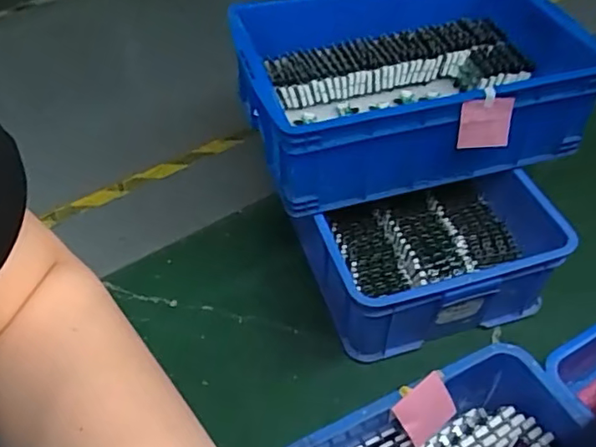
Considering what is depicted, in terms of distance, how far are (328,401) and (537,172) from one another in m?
0.87

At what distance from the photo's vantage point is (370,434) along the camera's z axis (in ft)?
2.72

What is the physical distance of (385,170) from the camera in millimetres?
1032

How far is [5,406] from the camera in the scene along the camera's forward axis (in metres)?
0.24

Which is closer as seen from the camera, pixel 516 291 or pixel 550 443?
pixel 550 443

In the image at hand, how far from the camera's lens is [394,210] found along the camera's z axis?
4.031 ft

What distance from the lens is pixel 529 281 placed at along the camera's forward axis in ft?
3.34

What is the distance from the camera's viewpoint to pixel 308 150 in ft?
3.08

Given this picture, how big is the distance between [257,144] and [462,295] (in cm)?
74.2

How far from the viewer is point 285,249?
4.145ft

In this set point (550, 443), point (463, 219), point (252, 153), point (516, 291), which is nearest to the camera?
point (550, 443)

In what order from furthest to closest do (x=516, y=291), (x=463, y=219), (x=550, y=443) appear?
(x=463, y=219), (x=516, y=291), (x=550, y=443)

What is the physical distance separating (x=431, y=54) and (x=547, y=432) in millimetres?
835

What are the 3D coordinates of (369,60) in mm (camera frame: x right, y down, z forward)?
(154, -351, 1259)

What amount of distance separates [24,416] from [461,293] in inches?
32.61

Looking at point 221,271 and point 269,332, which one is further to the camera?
point 221,271

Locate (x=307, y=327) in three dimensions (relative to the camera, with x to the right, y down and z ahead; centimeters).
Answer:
(1.8, 20.1, 110.8)

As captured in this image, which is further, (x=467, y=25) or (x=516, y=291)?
(x=467, y=25)

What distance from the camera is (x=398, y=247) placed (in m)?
1.14

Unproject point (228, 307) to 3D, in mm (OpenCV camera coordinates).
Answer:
(-142, 172, 1167)

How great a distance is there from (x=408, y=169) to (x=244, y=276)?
16.73 inches

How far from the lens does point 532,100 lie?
1015 mm

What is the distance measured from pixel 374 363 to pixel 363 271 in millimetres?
173
